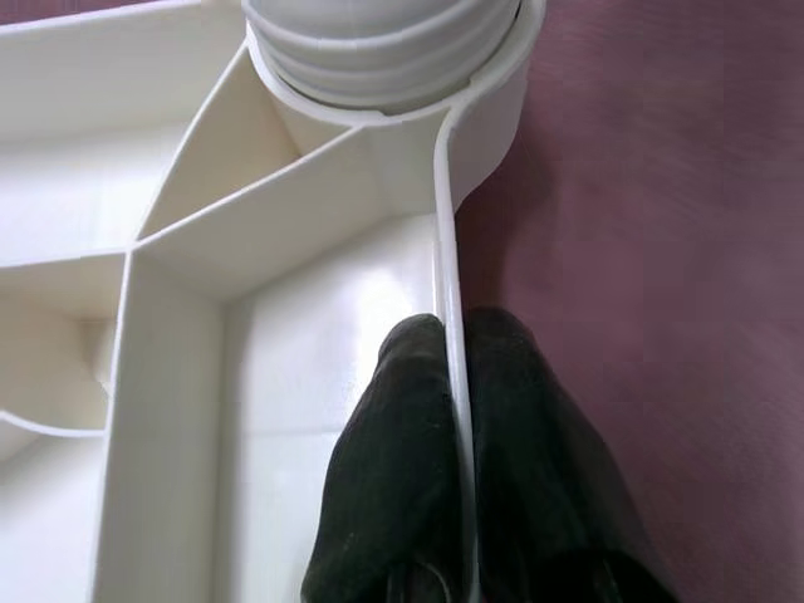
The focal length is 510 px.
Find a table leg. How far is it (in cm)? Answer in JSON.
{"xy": [378, 52], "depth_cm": 8.4}
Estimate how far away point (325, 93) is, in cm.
9.7
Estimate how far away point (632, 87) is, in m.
0.138
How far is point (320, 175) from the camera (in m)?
0.109
